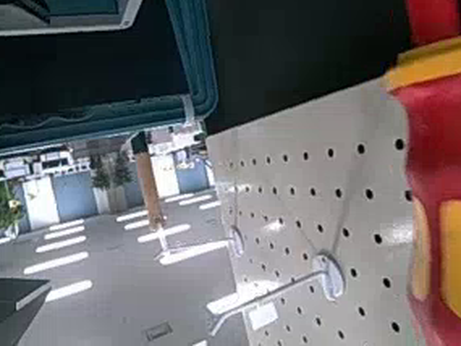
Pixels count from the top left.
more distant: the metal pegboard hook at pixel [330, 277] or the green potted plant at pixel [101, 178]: The green potted plant.
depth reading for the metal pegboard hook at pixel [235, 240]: 43.5 cm.
